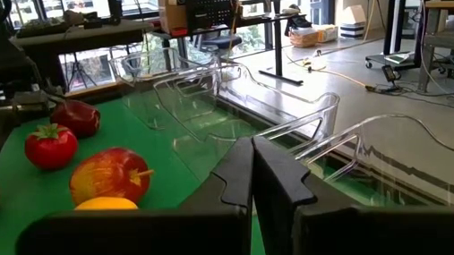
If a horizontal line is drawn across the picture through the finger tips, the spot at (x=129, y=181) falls below it.
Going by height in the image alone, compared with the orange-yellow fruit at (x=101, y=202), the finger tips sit higher.
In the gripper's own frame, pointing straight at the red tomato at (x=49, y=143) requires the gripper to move down.
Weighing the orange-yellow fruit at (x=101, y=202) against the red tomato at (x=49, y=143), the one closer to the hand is the orange-yellow fruit.
